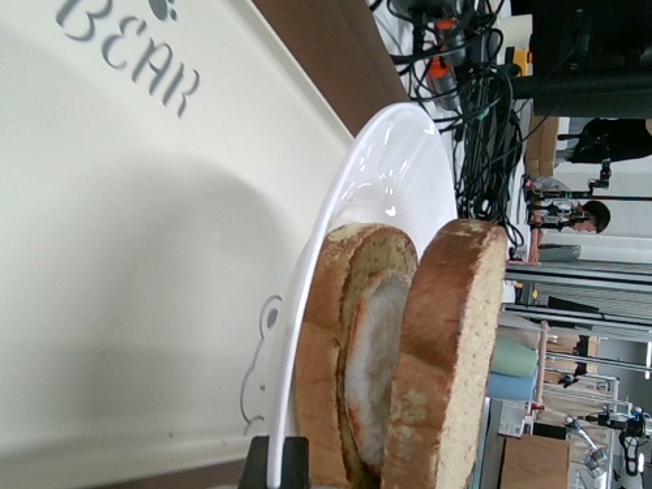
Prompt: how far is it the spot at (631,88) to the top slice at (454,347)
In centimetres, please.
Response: 91.1

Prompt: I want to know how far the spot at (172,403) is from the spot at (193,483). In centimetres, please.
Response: 6.0

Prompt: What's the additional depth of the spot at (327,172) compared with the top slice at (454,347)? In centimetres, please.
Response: 26.6

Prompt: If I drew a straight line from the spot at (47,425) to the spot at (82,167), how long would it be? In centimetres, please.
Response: 10.8

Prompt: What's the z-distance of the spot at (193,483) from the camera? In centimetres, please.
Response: 28.9

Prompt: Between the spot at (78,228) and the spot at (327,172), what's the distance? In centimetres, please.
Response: 24.9

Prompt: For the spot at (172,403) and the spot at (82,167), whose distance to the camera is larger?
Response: spot at (172,403)

